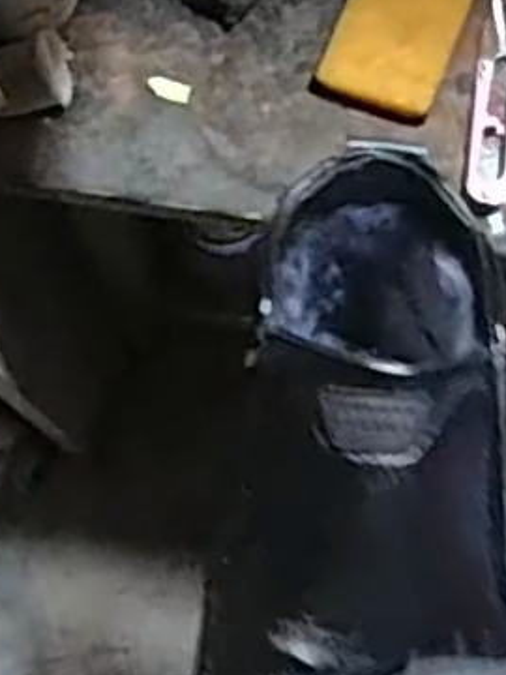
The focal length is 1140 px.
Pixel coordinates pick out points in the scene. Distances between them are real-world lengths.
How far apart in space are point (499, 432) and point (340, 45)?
0.222 metres

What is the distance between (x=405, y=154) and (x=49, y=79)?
0.559ft

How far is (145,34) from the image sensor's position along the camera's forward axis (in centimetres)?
49.2

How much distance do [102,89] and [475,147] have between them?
0.523 feet

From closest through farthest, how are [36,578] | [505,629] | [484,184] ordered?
[505,629] → [484,184] → [36,578]

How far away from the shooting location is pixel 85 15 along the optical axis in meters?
0.493

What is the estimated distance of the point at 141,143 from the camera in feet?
1.570

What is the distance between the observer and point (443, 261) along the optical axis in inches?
14.54

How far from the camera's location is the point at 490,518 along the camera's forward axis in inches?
12.53

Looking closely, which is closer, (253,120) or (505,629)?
(505,629)

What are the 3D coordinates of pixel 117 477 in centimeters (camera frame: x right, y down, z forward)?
(-9.4, 9.7, 79.9)

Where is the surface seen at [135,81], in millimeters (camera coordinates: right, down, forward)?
(-50, -109, 485)

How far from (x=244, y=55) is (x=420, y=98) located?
79 millimetres

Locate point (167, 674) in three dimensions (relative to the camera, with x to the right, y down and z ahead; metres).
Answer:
(-0.058, 0.231, 0.791)

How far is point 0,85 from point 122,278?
0.705ft

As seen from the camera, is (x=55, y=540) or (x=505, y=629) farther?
(x=55, y=540)

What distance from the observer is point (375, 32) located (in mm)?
480

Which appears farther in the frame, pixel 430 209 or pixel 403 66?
pixel 403 66

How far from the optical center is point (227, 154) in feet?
1.568

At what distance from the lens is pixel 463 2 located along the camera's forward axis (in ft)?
1.591

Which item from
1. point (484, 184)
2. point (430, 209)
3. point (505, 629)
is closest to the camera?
point (505, 629)

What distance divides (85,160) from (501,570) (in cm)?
25.2

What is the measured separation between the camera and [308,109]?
482 millimetres
